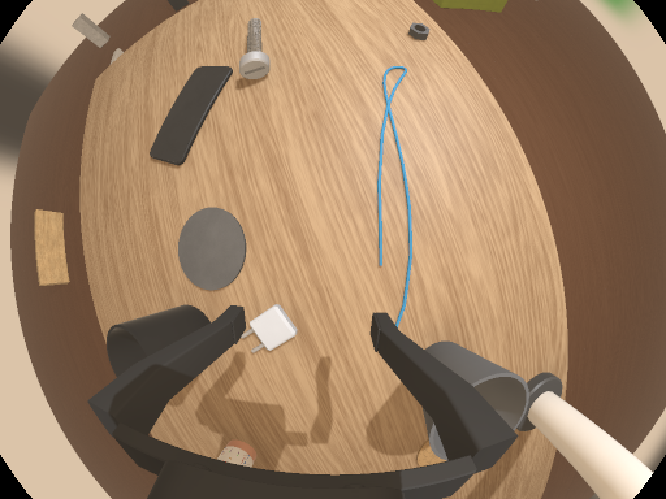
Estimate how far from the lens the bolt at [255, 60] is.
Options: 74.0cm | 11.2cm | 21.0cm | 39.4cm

21.0cm

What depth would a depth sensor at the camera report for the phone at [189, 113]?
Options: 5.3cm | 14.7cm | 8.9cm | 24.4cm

24.4cm

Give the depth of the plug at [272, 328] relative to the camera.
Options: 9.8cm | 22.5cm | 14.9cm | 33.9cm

22.5cm

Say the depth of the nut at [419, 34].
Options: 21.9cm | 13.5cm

21.9cm

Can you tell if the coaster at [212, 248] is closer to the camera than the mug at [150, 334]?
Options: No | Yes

No

